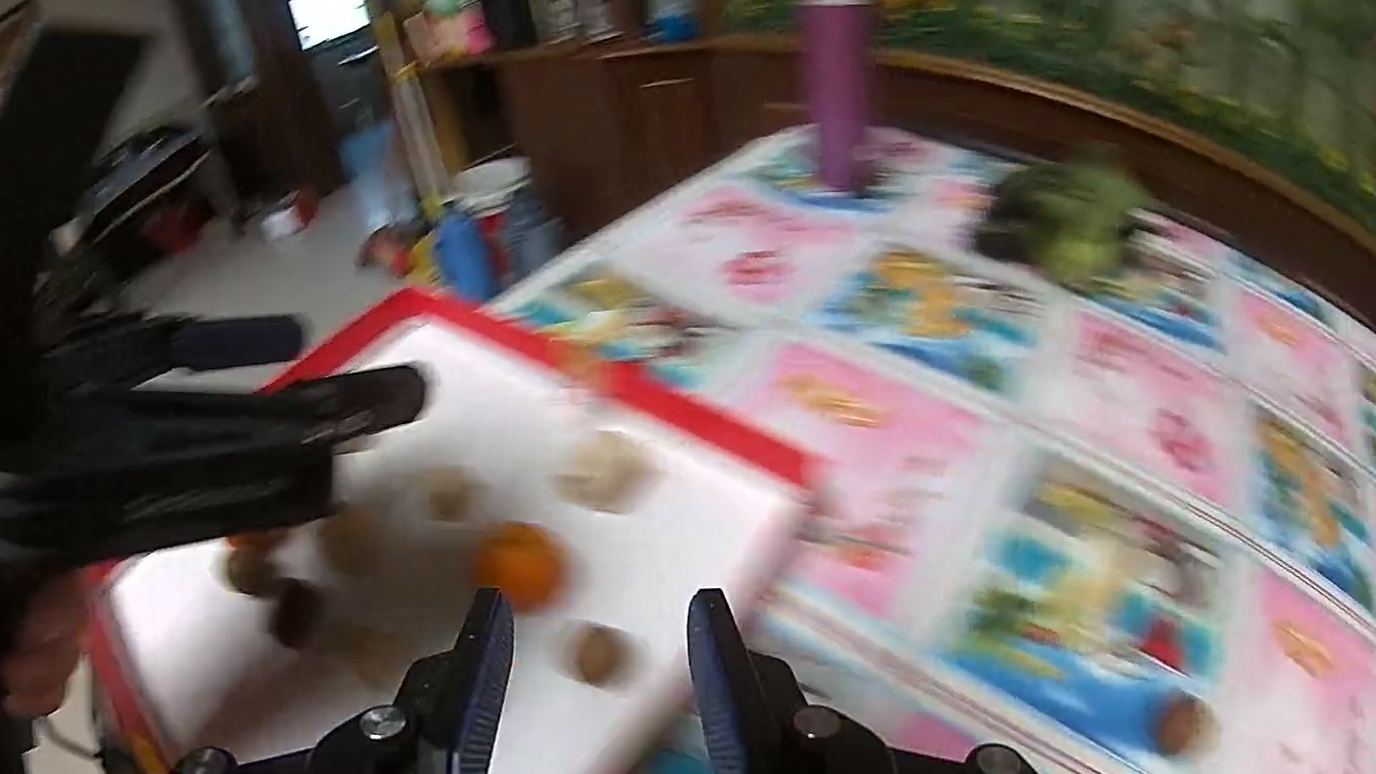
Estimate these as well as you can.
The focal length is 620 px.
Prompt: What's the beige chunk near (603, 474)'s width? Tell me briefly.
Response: Somewhere near 3.0 centimeters.

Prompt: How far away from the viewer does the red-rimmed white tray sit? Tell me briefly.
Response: Looks like 21.0 centimeters.

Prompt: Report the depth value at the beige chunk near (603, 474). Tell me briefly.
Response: Estimated at 23.5 centimeters.

